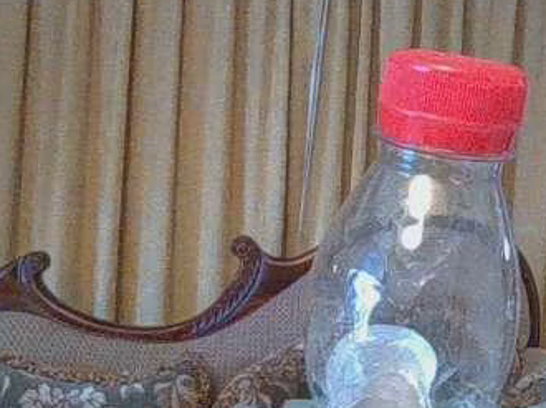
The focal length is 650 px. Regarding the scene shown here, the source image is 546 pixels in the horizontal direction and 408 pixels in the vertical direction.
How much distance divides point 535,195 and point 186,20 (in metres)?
1.364

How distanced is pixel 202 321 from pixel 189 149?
75.0 centimetres

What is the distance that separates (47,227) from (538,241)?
171.8 centimetres

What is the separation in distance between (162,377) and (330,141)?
3.438 feet

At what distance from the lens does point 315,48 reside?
2270mm

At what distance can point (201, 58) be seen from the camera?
7.579 feet

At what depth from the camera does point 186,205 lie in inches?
91.27

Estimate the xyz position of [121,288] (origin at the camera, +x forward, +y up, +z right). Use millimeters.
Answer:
(2333, -300, -525)

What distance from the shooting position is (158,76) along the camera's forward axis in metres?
2.312

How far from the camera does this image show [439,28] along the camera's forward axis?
7.482 ft

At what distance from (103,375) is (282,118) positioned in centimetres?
107.1

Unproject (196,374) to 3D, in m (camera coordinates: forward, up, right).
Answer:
(1.564, -0.411, -0.183)

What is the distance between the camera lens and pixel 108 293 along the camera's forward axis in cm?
230.9

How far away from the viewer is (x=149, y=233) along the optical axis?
2.309 meters

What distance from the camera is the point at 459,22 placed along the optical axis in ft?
7.453

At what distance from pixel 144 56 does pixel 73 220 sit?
24.22 inches

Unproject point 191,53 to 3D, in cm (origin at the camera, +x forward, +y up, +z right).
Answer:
(231.5, 51.6, -27.5)

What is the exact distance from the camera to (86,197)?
2328mm
